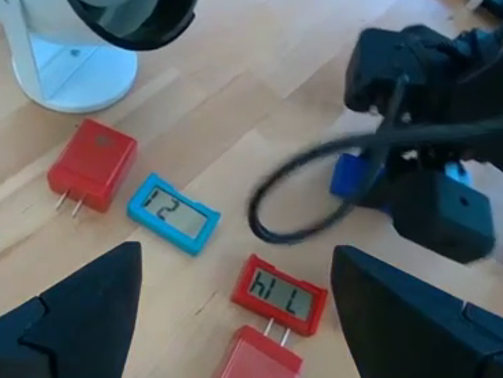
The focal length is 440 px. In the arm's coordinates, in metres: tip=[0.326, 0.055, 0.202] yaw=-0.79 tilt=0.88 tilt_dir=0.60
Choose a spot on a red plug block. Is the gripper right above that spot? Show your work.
Red plug block: at (92, 163)
Spot straight below the gripper: (143, 367)
Error right in the image: about -0.049 m
Error up in the image: about 0.133 m
Image right, in the arm's axes = (cos(yaw), sin(yaw)) = (cos(-0.79), sin(-0.79)) = (0.704, -0.710)
Image up, in the arm's axes = (-sin(yaw), cos(yaw)) = (0.710, 0.704)
Move = error right * image right + error up * image up = -0.049 * (0.704, -0.710) + 0.133 * (0.710, 0.704) = (0.060, 0.128) m
Goal = tip + move = (0.326, 0.055) + (0.060, 0.128) = (0.386, 0.183) m
Distance to move = sqrt(0.060^2 + 0.128^2) = 0.141 m
Lined up (within 0.02 m)? 0.141 >= 0.02, so no
